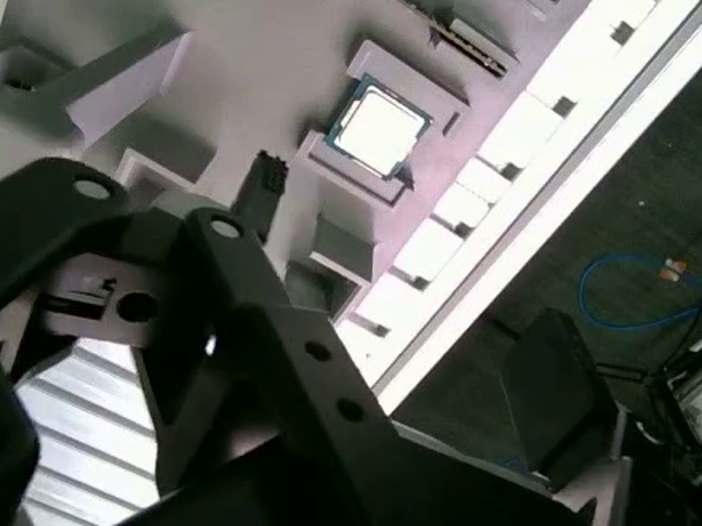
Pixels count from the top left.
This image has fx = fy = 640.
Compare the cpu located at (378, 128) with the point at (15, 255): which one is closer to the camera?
The point at (15, 255)

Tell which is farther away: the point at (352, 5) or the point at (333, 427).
The point at (352, 5)

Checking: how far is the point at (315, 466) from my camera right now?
About 7.3 centimeters

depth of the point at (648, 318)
About 136.7 centimeters

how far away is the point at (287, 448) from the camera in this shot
About 7.9 centimeters

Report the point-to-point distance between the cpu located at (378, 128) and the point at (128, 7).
About 12.4 centimeters

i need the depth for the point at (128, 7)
About 29.1 centimeters

